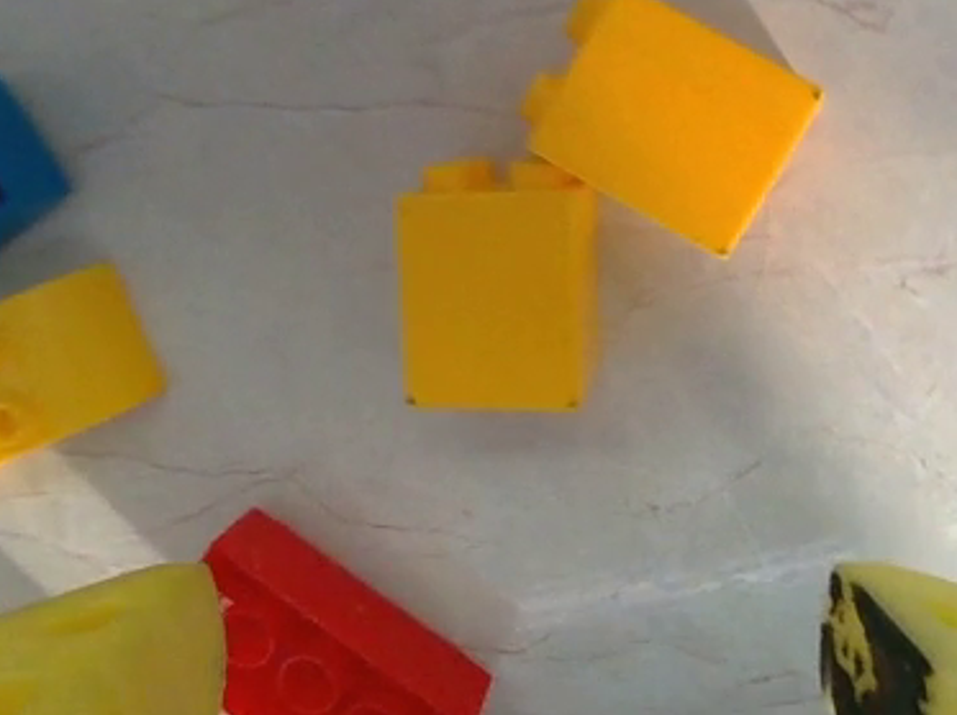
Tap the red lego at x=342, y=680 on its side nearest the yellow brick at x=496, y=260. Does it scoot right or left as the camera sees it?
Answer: left
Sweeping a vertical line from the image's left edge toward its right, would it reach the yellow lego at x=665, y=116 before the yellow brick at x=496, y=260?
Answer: no
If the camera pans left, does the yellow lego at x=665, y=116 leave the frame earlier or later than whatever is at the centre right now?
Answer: earlier
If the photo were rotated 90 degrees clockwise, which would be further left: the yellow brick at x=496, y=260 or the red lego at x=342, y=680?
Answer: the red lego
